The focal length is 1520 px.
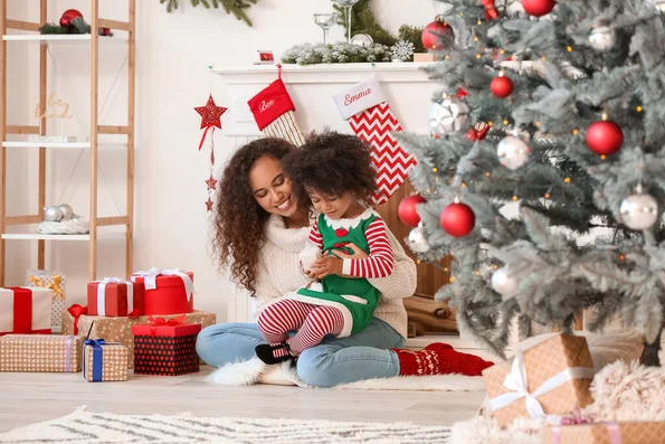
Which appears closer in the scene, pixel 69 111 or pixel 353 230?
pixel 353 230

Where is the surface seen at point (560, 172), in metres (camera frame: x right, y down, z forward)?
(0.43, -0.09, 2.88)

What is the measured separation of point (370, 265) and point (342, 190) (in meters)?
0.23

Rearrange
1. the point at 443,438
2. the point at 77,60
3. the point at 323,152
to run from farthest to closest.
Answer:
the point at 77,60, the point at 323,152, the point at 443,438

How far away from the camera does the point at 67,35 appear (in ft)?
20.3

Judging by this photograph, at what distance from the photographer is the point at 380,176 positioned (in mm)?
5482

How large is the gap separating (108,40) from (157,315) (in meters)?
1.73

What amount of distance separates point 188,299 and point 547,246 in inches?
113

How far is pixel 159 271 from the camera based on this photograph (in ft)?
17.2

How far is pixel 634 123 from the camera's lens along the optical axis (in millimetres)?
2641

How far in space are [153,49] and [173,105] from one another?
26cm

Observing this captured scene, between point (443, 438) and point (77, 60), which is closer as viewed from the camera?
point (443, 438)

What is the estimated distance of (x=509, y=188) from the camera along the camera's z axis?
276 cm

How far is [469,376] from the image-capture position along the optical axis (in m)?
4.39

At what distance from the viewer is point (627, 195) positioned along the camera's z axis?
8.23 ft

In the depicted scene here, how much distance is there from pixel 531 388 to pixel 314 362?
4.65 feet

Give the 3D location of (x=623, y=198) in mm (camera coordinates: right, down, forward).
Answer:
(481, -39, 2522)

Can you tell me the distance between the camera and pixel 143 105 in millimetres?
6581

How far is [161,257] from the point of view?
6628 mm

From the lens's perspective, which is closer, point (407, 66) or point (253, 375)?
point (253, 375)

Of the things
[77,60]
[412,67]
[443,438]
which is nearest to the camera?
[443,438]

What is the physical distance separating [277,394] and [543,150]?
58.3 inches

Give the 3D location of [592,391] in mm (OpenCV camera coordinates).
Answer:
(460, 300, 2689)
